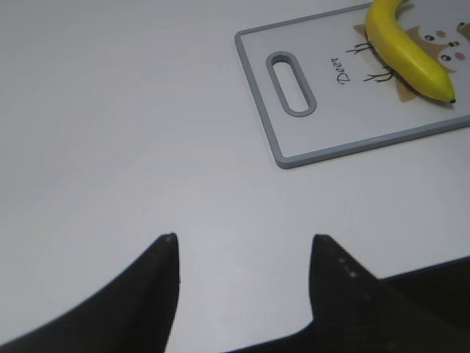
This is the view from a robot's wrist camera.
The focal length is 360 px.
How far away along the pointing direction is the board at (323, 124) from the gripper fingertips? 29 cm.
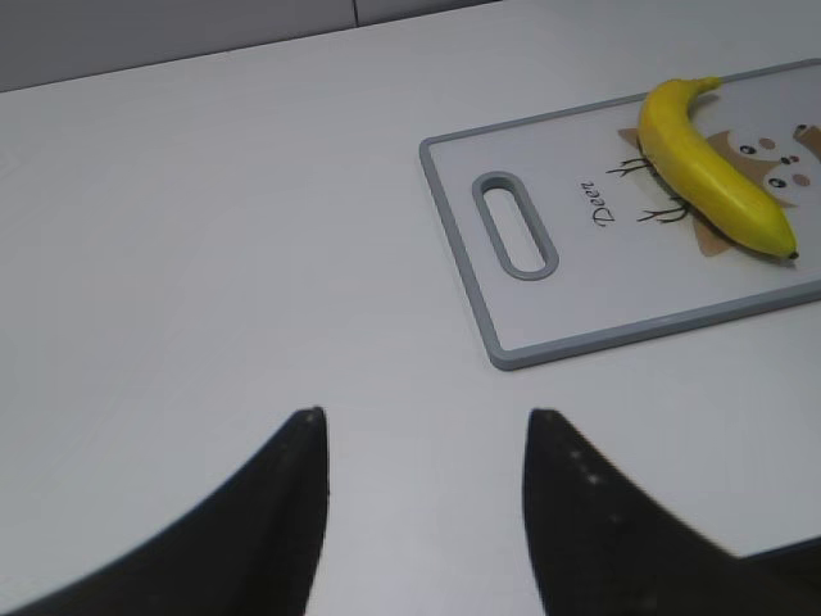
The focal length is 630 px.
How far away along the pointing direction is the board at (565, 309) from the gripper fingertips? 27 cm.
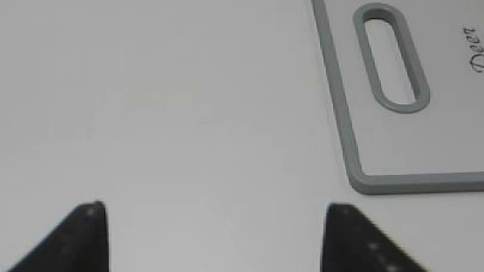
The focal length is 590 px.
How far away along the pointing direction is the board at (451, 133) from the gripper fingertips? 26 cm.
